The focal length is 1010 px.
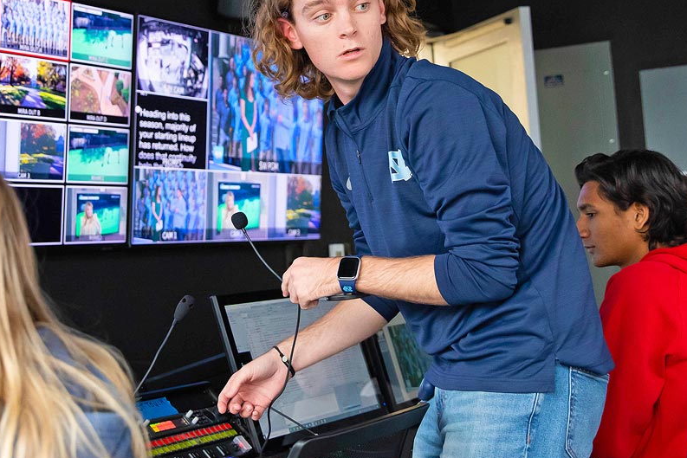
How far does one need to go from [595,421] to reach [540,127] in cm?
371

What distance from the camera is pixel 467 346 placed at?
187 centimetres

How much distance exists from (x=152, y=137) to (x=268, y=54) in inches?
51.9

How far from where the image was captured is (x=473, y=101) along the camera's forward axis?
1823mm

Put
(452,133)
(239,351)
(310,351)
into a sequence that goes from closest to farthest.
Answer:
(452,133)
(310,351)
(239,351)

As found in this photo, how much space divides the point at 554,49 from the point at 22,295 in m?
4.55

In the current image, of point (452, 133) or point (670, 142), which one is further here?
point (670, 142)

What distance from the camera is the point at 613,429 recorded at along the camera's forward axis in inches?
92.4

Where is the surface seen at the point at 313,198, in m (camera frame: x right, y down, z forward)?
(-0.13, -0.13, 4.25)

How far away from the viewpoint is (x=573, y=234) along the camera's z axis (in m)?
1.93

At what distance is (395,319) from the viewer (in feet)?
10.8

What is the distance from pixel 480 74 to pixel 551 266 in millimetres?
3283

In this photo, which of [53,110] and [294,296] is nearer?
[294,296]

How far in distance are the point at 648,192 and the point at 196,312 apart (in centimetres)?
173

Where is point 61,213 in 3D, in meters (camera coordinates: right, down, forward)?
(-0.88, -0.05, 3.09)

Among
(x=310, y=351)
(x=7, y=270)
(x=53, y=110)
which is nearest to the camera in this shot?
(x=7, y=270)

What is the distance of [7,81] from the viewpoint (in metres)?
2.89

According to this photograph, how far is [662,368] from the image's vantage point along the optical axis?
2.36 m

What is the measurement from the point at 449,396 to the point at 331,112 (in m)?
0.63

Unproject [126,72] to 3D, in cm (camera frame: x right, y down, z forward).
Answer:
(-73, -53, 334)

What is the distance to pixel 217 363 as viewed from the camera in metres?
3.66

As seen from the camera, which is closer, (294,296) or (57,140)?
(294,296)

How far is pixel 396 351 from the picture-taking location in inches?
125
